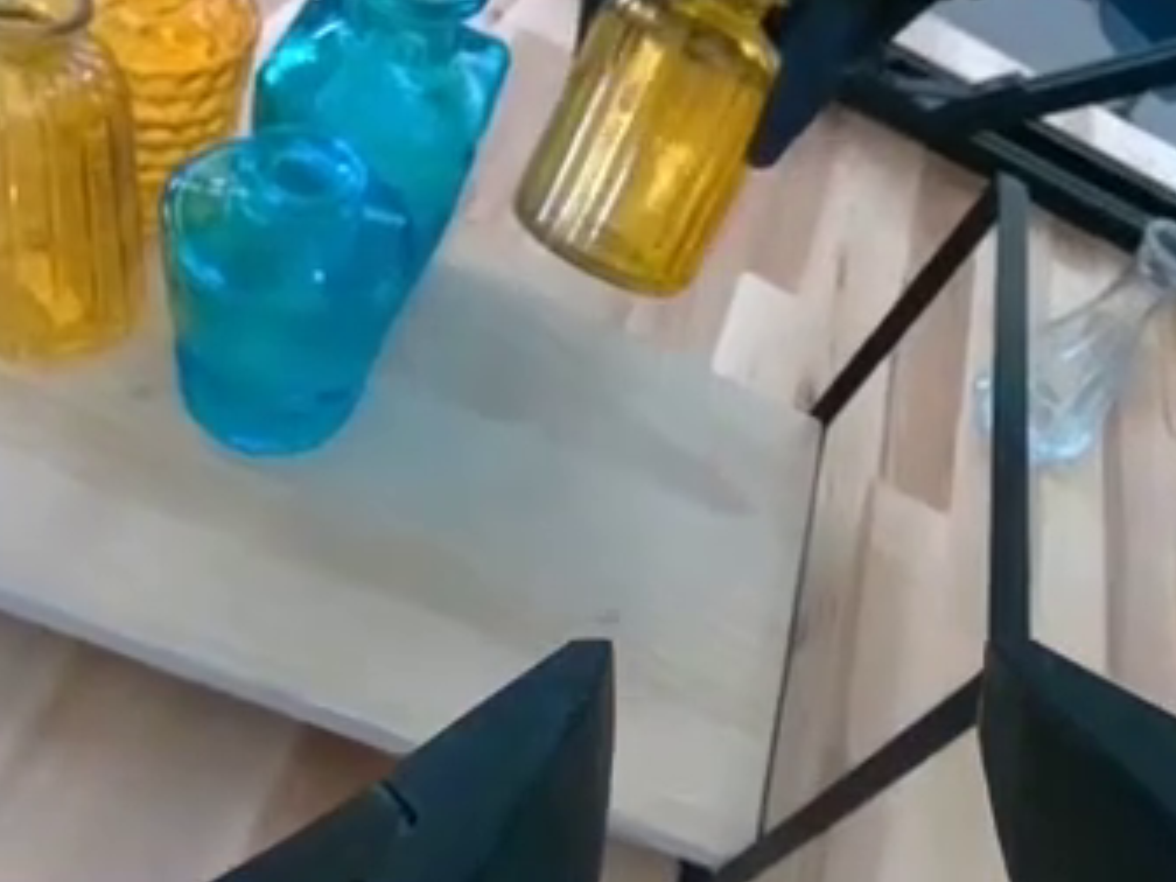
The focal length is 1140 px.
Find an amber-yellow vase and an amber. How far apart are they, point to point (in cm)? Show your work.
Amber-yellow vase: pixel (628, 187), depth: about 33.2 cm
Amber: pixel (180, 15), depth: about 34.0 cm
Gap across the image: about 14.6 cm
Depth gap = 34.0 - 33.2 = 0.8 cm
Distance = sqrt(gap across the image^2 + depth gap^2) = sqrt(14.6^2 + 0.8^2) = 14.6 cm
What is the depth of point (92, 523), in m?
0.33
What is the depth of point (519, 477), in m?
0.40
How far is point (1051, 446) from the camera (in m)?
0.60
